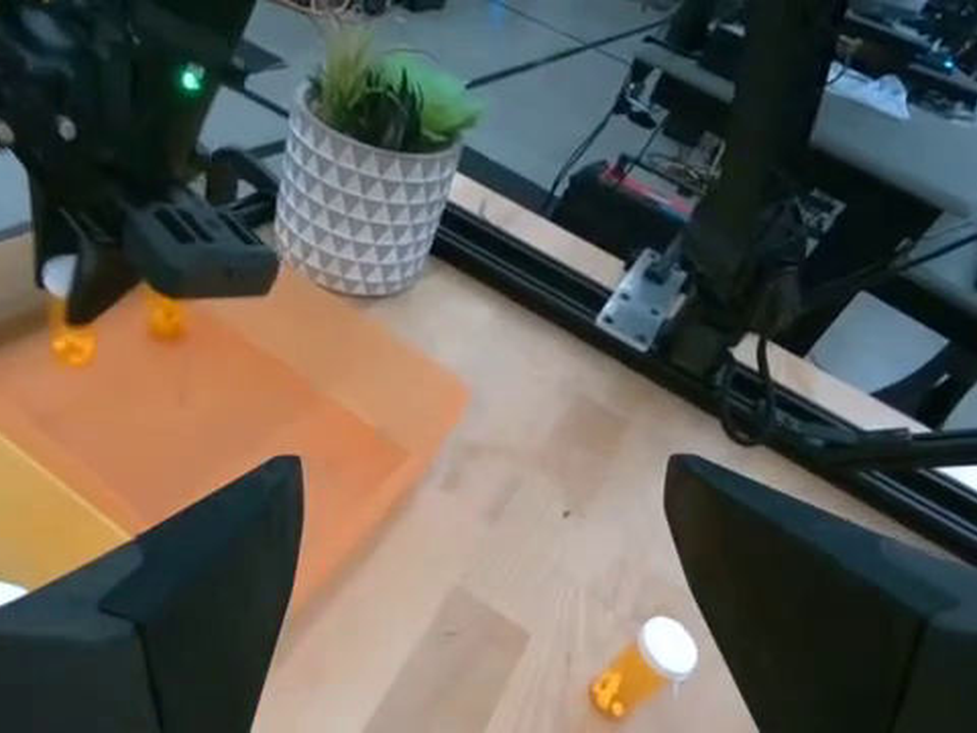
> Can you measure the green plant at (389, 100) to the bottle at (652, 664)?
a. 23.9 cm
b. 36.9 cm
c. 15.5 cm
b
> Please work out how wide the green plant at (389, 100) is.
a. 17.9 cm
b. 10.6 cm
b
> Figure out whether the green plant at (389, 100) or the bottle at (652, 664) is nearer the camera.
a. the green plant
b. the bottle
b
